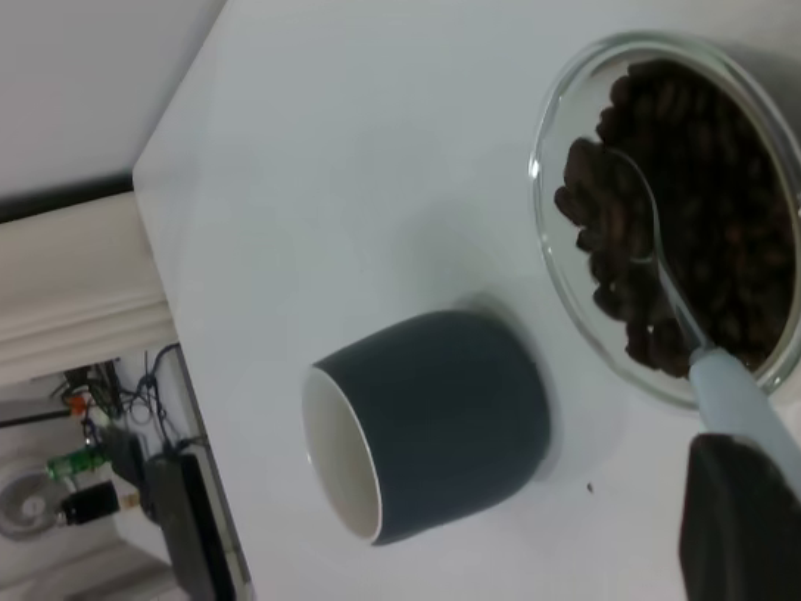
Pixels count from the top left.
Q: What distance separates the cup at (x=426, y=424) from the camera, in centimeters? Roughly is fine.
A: 36 cm
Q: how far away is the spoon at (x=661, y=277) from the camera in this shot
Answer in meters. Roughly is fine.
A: 0.21 m
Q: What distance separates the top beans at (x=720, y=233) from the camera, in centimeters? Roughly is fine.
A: 20 cm
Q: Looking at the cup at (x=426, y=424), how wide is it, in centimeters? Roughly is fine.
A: 11 cm
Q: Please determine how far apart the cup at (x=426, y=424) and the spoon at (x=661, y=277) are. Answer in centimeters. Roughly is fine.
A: 17 cm
